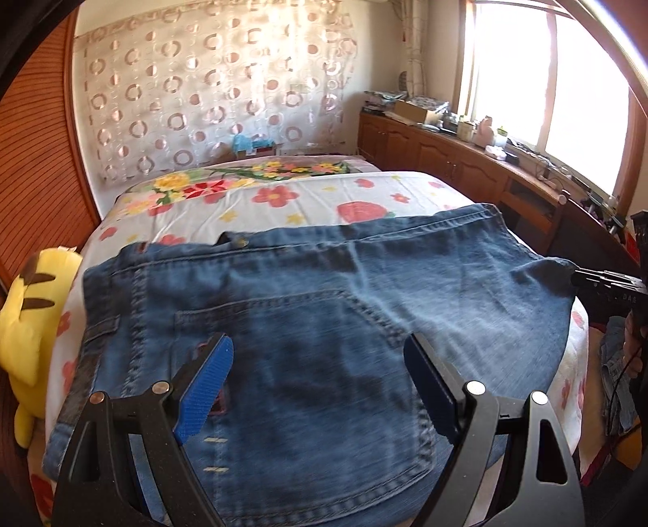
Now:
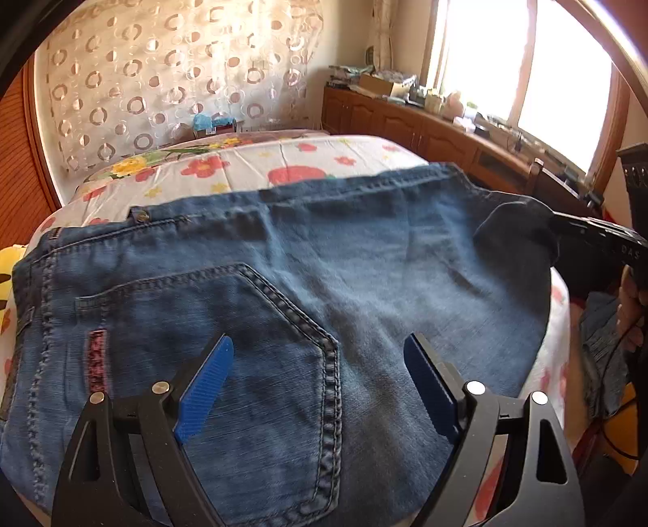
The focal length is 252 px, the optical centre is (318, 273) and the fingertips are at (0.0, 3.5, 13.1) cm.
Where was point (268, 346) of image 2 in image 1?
[372, 352]
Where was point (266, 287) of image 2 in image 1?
[365, 308]
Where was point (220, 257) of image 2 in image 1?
[321, 283]
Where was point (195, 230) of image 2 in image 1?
[293, 258]
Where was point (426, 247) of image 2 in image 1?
[475, 280]
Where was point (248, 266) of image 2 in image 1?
[348, 291]
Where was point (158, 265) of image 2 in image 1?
[266, 287]
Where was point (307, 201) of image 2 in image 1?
[383, 239]
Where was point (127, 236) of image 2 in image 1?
[227, 258]
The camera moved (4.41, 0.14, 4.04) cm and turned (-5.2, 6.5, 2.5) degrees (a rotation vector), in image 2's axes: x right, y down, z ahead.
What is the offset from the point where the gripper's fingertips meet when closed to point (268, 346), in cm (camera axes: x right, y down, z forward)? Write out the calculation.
Match in image 1: (372, 352)
Lens distortion: small
With the camera's turn undone = (372, 352) rotated by (5.2, -6.5, -2.5) degrees = (345, 325)
Parallax in x = 345 - 268 = 77 px
Pixels from centre = 345 - 318 = 27 px
Depth = (focal length * move right - pixels from centre * move ahead) / parallax = (252 * 4.41 - 27 * 4.04) / 77 = (1111.32 - 109.08) / 77 = 1002.24 / 77 = 13.0 cm
Right of the camera ≈ -2.7 cm
Down from the camera ≈ 3.9 cm
Offset = (right, down, depth) - fingertips = (-2.7, 3.9, 13.0) - (0.0, 3.5, 13.1) = (-2.7, 0.4, -0.1) cm
Would closing now pinch that exact spot? maybe
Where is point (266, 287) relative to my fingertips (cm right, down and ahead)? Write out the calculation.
Match in image 1: (365, 308)
Lens distortion: small
With the camera's turn undone = (365, 308) rotated by (5.2, -6.5, -2.5) degrees = (337, 283)
Parallax in x = 337 - 266 = 71 px
Pixels from centre = 337 - 318 = 19 px
Depth = (focal length * move right - pixels from centre * move ahead) / parallax = (252 * 4.41 - 19 * 4.04) / 71 = (1111.32 - 76.76) / 71 = 1034.56 / 71 = 14.6 cm
Right of the camera = (x - centre x) * depth / focal length = (266 - 318) * 14.6 / 252 = -3.0 cm
Down from the camera = (y - centre y) * depth / focal length = (287 - 273) * 14.6 / 252 = 0.8 cm
Offset = (right, down, depth) - fingertips = (-3.0, 0.8, 14.6) - (0.0, 3.5, 13.1) = (-3.0, -2.7, 1.5) cm
Would closing now pinch that exact spot? no
